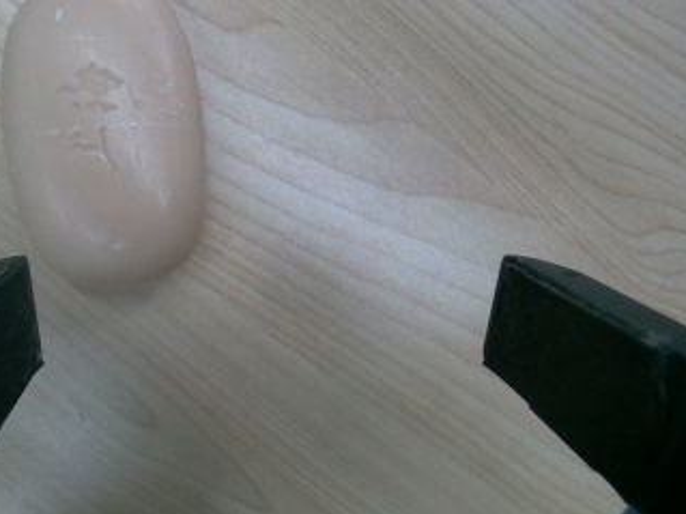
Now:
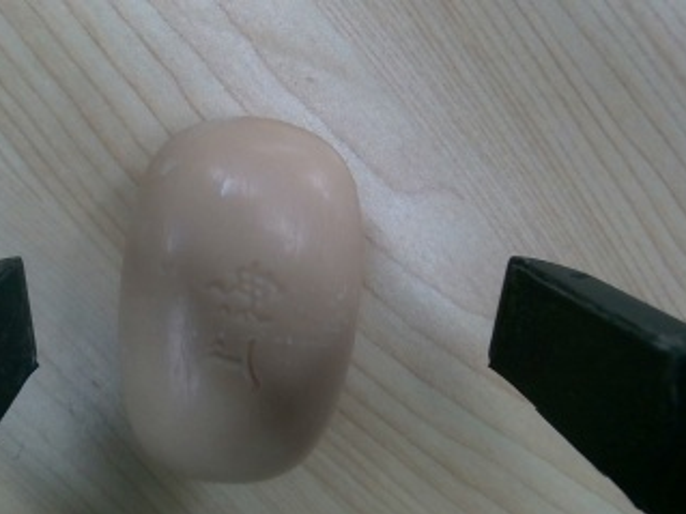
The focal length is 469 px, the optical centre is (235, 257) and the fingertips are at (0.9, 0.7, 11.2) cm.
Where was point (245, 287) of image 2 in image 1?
[87, 86]
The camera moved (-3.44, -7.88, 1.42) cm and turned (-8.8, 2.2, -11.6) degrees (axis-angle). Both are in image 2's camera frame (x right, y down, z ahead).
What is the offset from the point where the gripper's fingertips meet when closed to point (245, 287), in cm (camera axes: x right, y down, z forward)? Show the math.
Same point in image 1: (87, 86)
Lens distortion: small
Without the rotation = (87, 86) rotated by (8.8, -2.2, 11.6) degrees = (103, -35)
Shift in y = -35 − 287 = -322 px
Pixels from centre = -35 − 257 = -292 px
Depth = (focal length × move down − pixels from centre × move ahead) / shift = (469 × (-7.88) − (-292) × 1.42) / (-322) = (-3695.72 − (-414.64)) / (-322) = -3281.08 / (-322) = 10.2 cm
Right of the camera = (x − centre x) × depth / focal length = (245 − 235) × 10.2 / 469 = 0.2 cm
Down from the camera = (y − centre y) × depth / focal length = (287 − 257) × 10.2 / 469 = 0.7 cm
Offset = (right, down, depth) − fingertips = (0.2, 0.7, 10.2) − (0.9, 0.7, 11.2) = (-0.7, 0.0, -1.0) cm
Between the fingers? yes
